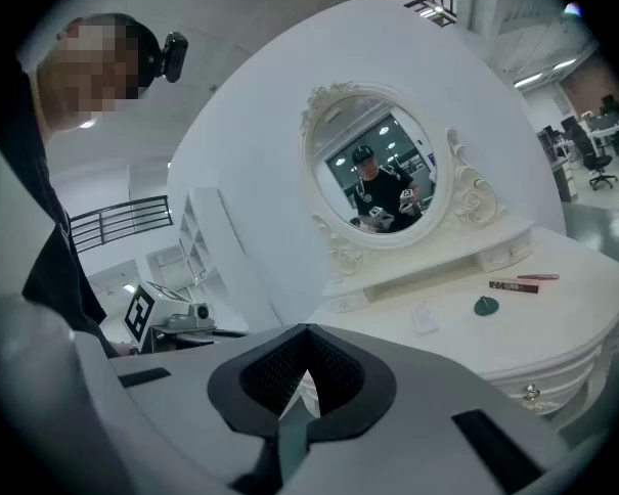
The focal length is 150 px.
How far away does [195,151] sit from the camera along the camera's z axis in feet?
4.358

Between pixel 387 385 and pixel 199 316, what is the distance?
0.198 metres

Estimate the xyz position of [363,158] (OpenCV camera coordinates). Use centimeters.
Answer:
(20.9, -34.7, 53.2)

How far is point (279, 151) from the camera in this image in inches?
29.31

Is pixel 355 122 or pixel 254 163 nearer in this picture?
pixel 355 122

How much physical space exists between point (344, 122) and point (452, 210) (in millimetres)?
519

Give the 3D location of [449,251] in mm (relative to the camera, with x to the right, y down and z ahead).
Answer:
(417, 10, 367)

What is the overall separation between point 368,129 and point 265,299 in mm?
1212

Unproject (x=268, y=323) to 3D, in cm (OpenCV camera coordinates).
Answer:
(-31.1, 57.8, 108.6)

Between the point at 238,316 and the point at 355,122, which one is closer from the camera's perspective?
the point at 355,122

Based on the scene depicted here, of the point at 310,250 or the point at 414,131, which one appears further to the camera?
the point at 310,250

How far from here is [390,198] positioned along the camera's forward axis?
52.2 centimetres

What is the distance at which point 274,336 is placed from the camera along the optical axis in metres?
0.088

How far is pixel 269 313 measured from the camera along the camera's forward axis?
3.678 feet

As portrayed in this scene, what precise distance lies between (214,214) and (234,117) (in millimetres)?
750

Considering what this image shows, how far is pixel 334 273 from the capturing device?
70.8cm

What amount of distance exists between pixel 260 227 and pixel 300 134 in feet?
1.963

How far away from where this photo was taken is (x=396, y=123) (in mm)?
422

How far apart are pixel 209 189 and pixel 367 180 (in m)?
1.193

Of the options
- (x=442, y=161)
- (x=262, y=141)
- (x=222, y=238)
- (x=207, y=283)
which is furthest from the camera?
(x=207, y=283)

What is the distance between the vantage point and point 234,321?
113.0cm

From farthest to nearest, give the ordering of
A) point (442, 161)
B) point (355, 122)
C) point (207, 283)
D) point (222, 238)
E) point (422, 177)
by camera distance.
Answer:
point (207, 283), point (222, 238), point (355, 122), point (422, 177), point (442, 161)

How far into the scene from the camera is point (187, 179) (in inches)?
62.02
